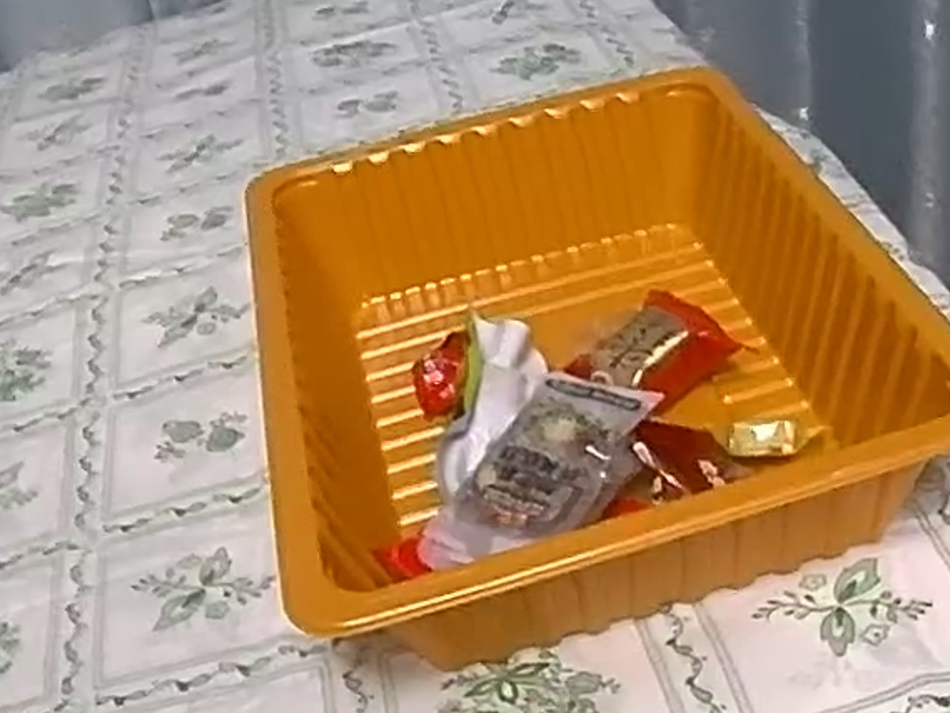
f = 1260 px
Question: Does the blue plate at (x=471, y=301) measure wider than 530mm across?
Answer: I don't see any blue plate in this image.

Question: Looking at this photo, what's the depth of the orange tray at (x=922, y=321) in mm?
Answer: 384mm

